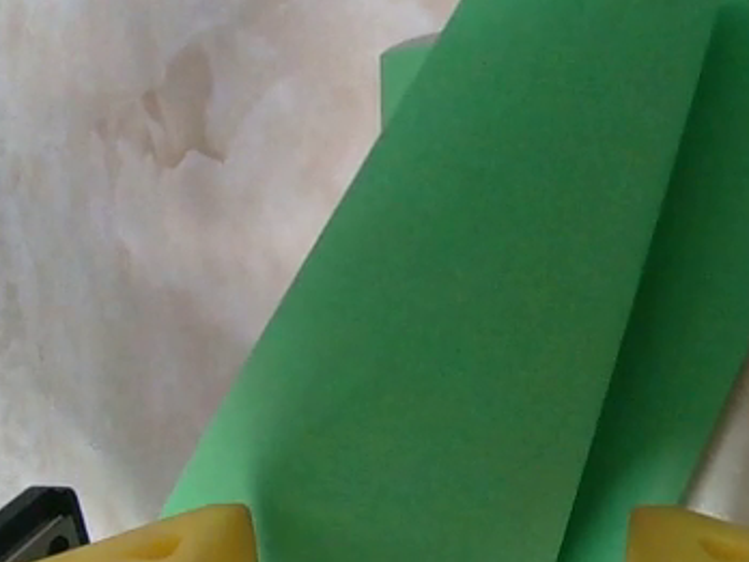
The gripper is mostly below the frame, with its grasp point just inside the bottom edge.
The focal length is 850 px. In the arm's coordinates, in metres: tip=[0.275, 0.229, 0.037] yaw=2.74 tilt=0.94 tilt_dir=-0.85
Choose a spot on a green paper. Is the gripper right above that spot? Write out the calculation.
Green paper: at (401, 433)
Where the gripper would land: (442, 548)
Error right in the image: about 0.001 m
Error up in the image: about 0.015 m
Image right, in the arm's axes = (cos(yaw), sin(yaw)) = (cos(2.74), sin(2.74)) = (-0.920, 0.391)
Image up, in the arm's axes = (-sin(yaw), cos(yaw)) = (-0.391, -0.920)
Move = error right * image right + error up * image up = 0.001 * (-0.920, 0.391) + 0.015 * (-0.391, -0.920) = (-0.007, -0.013) m
Goal = tip + move = (0.275, 0.229) + (-0.007, -0.013) = (0.268, 0.216) m
Distance to move = sqrt((-0.007)^2 + (-0.013)^2) = 0.015 m
Lined up (within 0.02 m)? 0.015 < 0.02, so yes
